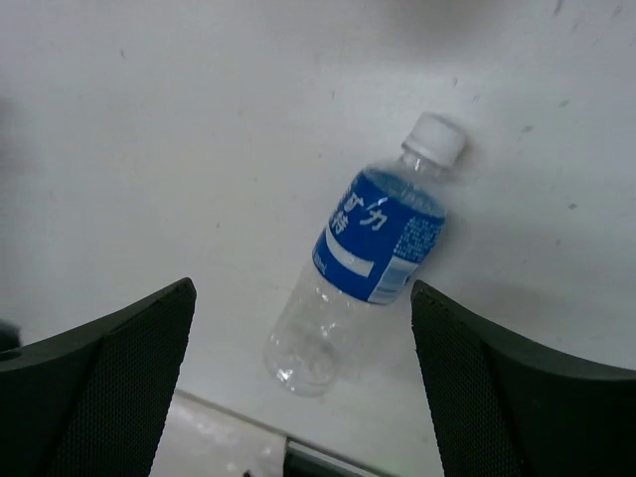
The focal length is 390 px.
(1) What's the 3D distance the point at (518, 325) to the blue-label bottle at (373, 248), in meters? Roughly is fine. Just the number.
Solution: 0.13
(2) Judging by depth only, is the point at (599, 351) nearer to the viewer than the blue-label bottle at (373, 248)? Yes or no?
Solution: no
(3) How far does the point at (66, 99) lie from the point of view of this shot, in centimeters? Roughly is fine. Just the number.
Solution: 38
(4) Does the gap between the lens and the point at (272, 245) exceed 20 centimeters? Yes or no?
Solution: yes
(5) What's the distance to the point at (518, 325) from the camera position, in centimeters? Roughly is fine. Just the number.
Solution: 26
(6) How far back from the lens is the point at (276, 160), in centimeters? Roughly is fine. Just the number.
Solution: 30
